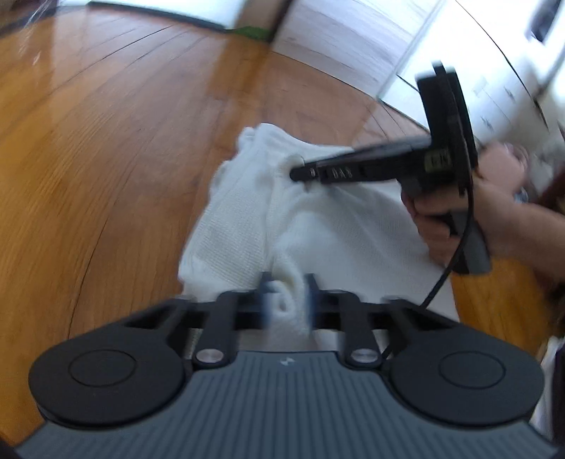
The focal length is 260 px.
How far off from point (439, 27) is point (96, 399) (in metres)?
1.154

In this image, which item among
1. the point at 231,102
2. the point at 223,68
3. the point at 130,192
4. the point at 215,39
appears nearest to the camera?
the point at 130,192

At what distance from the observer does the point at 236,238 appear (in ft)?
0.583

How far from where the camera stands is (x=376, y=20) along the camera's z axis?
2.221 feet

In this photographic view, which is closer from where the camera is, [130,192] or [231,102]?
[130,192]

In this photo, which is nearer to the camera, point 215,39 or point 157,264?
point 157,264

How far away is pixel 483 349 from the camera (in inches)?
2.08

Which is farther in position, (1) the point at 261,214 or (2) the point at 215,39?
(2) the point at 215,39

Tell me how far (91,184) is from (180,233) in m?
0.103

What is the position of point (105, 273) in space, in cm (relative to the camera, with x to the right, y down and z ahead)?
(-13.2, 3.8, 15.6)

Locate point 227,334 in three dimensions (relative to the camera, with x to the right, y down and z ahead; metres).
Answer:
(-0.017, 0.033, 0.070)

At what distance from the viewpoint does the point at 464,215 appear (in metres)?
0.184

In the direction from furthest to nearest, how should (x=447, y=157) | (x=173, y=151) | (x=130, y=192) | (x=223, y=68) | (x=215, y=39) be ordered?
(x=215, y=39) > (x=223, y=68) > (x=173, y=151) > (x=130, y=192) > (x=447, y=157)

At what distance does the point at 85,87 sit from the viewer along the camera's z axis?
0.271 metres

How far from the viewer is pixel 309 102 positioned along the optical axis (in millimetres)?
541

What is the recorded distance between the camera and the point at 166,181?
235 mm

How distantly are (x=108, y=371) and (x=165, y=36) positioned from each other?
772 mm

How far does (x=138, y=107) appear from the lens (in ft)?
0.948

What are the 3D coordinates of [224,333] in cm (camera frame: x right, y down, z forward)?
(-1.8, 3.3, 7.1)

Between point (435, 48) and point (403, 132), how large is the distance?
1.366 ft

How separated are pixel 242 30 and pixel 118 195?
0.891 m

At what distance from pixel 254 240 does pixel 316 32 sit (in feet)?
2.827

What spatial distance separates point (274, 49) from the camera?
30.57 inches
